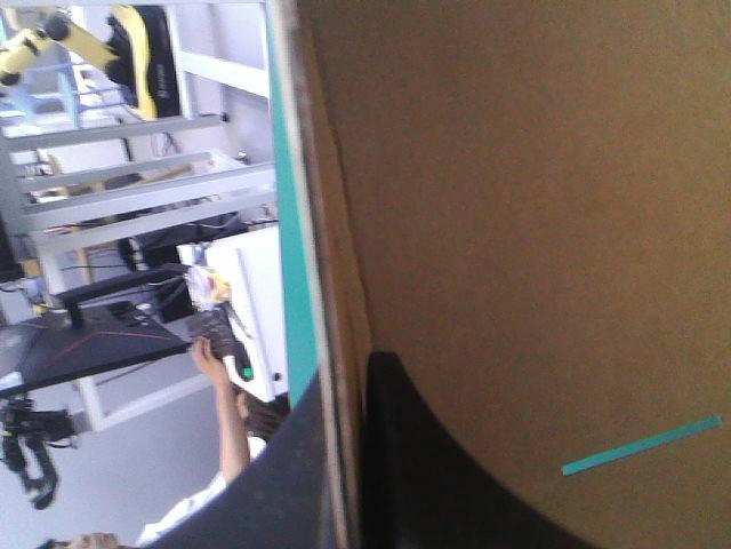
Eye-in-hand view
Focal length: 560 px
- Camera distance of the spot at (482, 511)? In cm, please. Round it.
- Somewhere near 6 cm.
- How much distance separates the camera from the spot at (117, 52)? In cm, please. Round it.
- It's roughly 262 cm from the lens.
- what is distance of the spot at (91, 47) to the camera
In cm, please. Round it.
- About 257 cm.
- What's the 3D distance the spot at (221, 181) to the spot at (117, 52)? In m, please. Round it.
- That's roughly 1.54 m.
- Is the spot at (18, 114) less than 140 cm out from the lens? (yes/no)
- No
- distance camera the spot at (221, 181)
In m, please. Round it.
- Close to 1.49 m.
